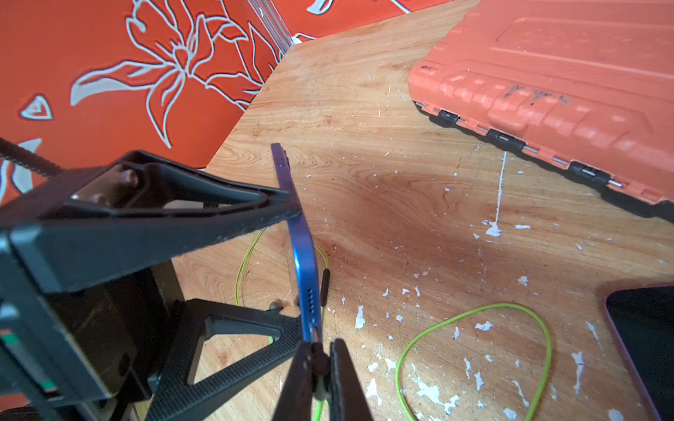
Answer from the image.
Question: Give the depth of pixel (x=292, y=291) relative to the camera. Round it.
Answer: approximately 31 centimetres

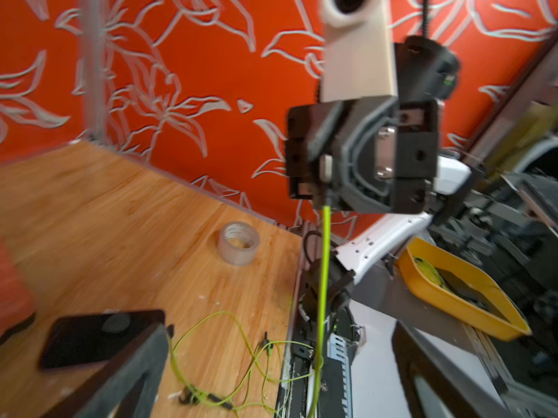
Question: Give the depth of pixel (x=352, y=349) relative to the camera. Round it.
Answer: approximately 49 centimetres

